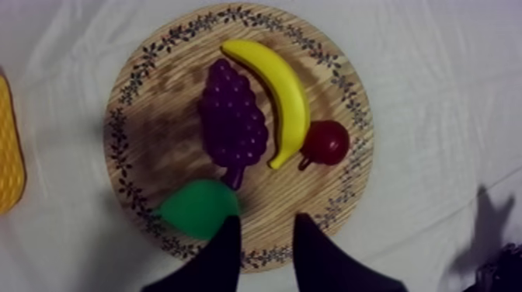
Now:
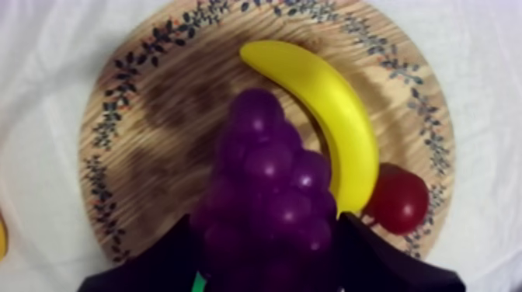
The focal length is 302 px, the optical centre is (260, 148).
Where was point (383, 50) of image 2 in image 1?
[312, 47]
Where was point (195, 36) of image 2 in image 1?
[195, 36]
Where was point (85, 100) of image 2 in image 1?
[116, 74]
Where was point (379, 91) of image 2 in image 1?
[310, 72]
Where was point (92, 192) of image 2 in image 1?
[112, 135]
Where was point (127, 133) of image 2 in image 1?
[144, 94]
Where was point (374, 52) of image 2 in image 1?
[306, 48]
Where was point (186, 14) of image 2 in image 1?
[190, 22]
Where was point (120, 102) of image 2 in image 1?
[142, 73]
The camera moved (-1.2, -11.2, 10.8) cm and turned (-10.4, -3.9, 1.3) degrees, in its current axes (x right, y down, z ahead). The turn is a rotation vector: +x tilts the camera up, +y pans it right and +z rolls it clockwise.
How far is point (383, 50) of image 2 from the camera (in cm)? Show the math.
Same point in image 1: (312, 47)
Lens distortion: too large to triangulate
Estimated depth: about 21.1 cm
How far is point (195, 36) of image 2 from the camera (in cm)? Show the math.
Same point in image 1: (195, 36)
Lens distortion: too large to triangulate
Estimated depth: about 21.0 cm
